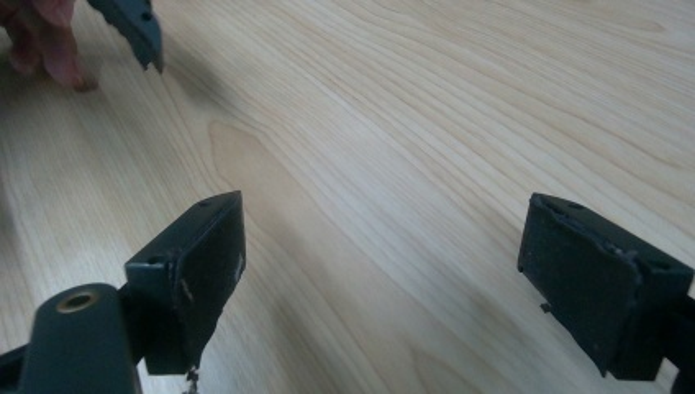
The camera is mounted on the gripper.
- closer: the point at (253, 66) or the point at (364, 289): The point at (364, 289).
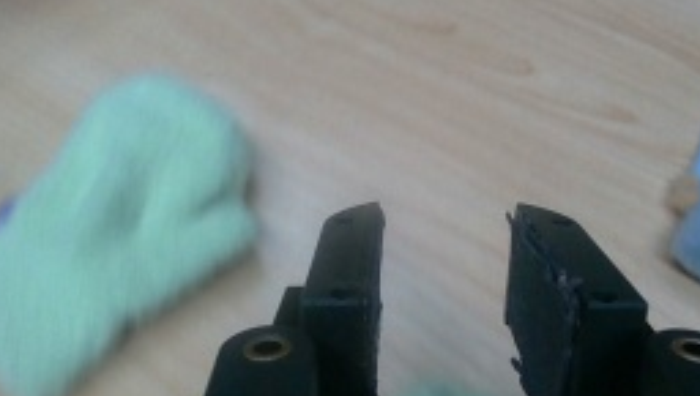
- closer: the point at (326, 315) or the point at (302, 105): The point at (326, 315).
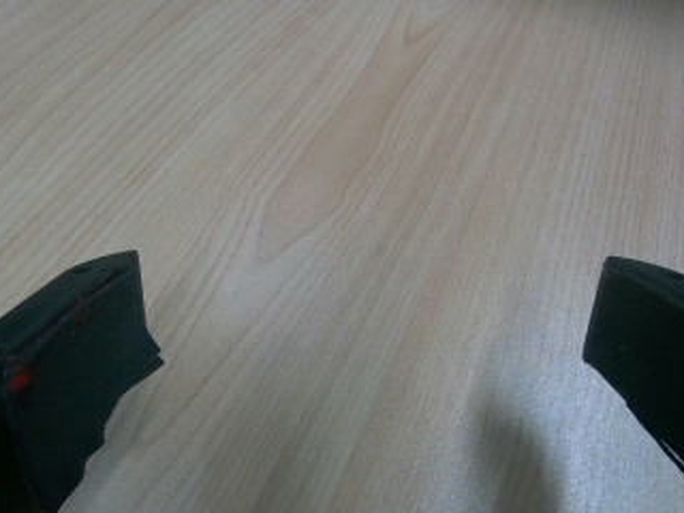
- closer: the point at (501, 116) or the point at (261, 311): The point at (261, 311).
